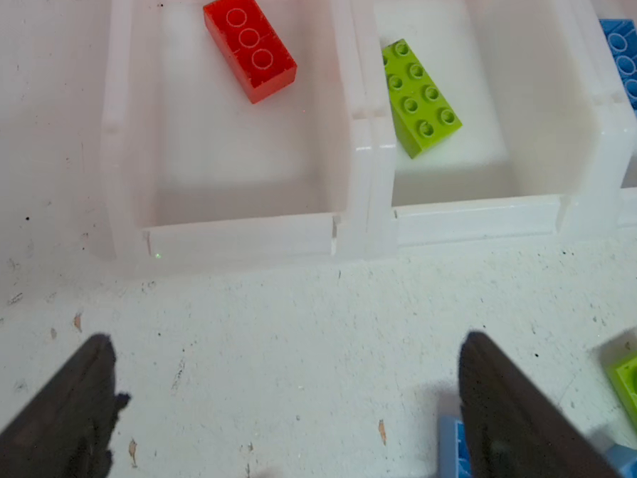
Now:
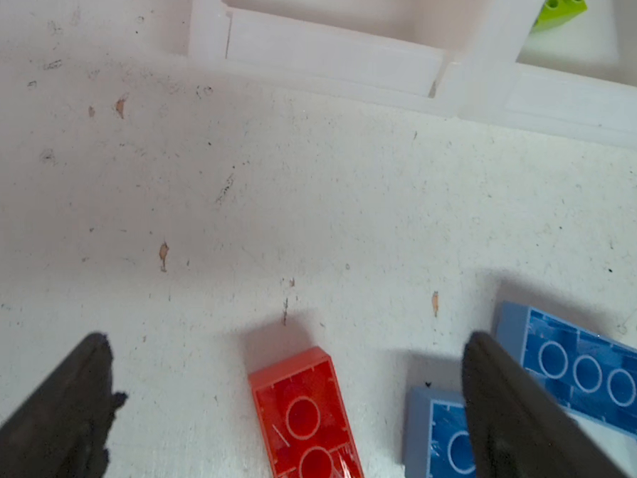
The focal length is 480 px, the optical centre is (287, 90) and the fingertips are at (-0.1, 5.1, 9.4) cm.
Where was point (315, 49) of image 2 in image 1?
[224, 242]
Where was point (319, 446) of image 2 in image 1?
out of view
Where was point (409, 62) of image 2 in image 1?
[308, 226]
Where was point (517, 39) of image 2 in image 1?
[384, 195]
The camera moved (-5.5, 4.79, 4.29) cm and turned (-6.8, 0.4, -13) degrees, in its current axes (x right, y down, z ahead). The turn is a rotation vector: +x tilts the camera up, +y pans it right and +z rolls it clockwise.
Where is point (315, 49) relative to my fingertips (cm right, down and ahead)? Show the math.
In image 1: (224, 242)
Lens distortion: small
Corrected for the turn = (224, 242) rotated by (6.8, -0.4, 13) degrees = (197, 164)
Disparity in x = 197 - 315 = -118 px
Pixels from centre = 197 - 287 = -90 px
Depth = (focal length * move right - pixels from centre * move ahead) / disparity = (480 * (-5.5) - (-90) * 4.29) / (-118) = (-2640 - (-386.1)) / (-118) = -2253.9 / (-118) = 19.1 cm
Right of the camera = (x - centre x) * depth / focal length = (315 - 287) * 19.1 / 480 = 1.1 cm
Down from the camera = (y - centre y) * depth / focal length = (49 - 90) * 19.1 / 480 = -1.6 cm
From the fingertips = (right, down, depth) - fingertips = (1.1, -1.6, 19.1) - (-0.1, 5.1, 9.4) = (1.2, -6.7, 9.7) cm
Between the fingers? no
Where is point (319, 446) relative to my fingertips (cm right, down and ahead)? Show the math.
In image 1: out of view, so can't triangulate
Estimated depth: about 17.5 cm
Right of the camera: about 1.2 cm
Down from the camera: about 12.2 cm
From the fingertips = (right, down, depth) - fingertips = (1.2, 12.2, 17.5) - (-0.1, 5.1, 9.4) = (1.3, 7.1, 8.1) cm
Between the fingers? no
